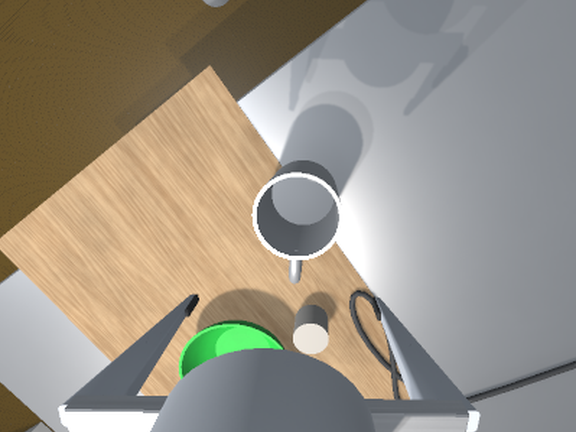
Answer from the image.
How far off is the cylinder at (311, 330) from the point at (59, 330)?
306 mm

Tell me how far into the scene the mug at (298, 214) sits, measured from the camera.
328 mm

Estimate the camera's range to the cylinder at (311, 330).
327 mm

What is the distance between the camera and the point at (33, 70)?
930 mm

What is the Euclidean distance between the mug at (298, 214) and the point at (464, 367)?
268 mm

